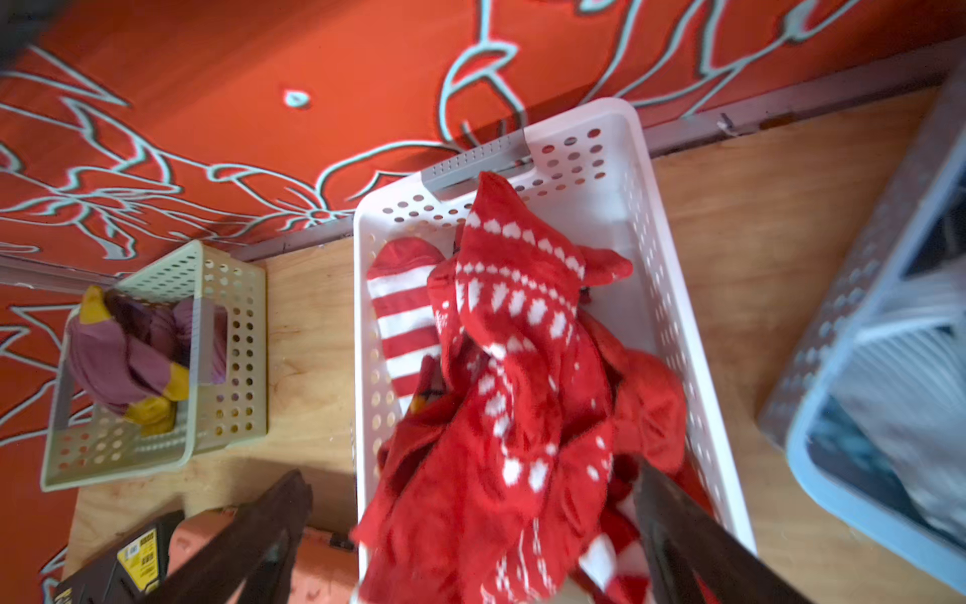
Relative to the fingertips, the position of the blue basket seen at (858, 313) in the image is higher.
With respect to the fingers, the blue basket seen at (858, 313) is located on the right.
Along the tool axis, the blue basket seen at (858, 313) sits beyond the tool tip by 6.0 cm.
